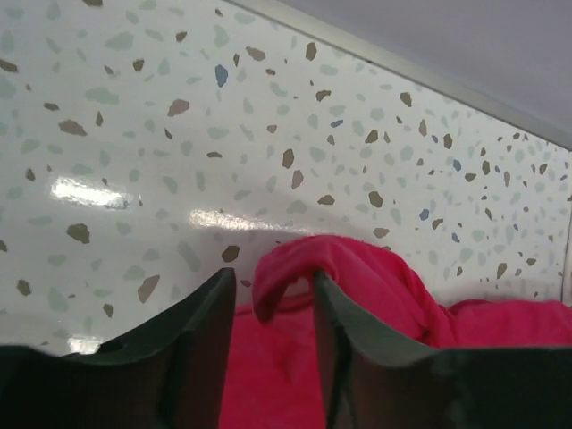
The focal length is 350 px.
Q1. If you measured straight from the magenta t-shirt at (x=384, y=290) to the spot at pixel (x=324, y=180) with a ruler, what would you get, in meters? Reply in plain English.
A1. In the real scene, the magenta t-shirt at (x=384, y=290) and the spot at pixel (x=324, y=180) are separated by 0.128 meters, point to point.

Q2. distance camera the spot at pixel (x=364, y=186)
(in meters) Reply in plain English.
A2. The spot at pixel (x=364, y=186) lies at roughly 0.390 meters from the camera.

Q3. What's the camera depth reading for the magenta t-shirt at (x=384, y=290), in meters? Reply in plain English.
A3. Relative to the camera, the magenta t-shirt at (x=384, y=290) sits at a depth of 0.341 meters.

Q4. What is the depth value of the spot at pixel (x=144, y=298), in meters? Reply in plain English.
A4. The spot at pixel (x=144, y=298) sits 0.311 meters from the camera.

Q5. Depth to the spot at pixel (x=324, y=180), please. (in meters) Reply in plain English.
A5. The camera is separated from the spot at pixel (x=324, y=180) by 0.374 meters.

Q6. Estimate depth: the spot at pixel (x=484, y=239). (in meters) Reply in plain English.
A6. Looking through the camera, the spot at pixel (x=484, y=239) is about 0.452 meters away.

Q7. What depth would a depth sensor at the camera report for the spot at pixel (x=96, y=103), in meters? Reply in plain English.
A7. Seen from the camera, the spot at pixel (x=96, y=103) lies at a depth of 0.300 meters.

